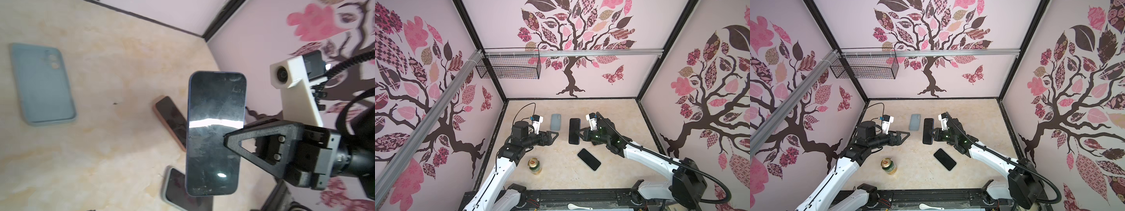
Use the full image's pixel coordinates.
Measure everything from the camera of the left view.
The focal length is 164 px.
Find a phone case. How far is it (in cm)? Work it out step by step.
Pixel: (43, 84)
Opposite edges: (34, 45), (51, 124)
Apparent span = sqrt((51 - 34)^2 + (124 - 45)^2) = 81 px
Physical span ≈ 15.3 cm
Distance = focal length * physical span / apparent span = 164 * 15.3 / 81 = 31.0 cm
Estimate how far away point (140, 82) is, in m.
0.443
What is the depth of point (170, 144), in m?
0.420
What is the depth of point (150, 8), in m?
0.597
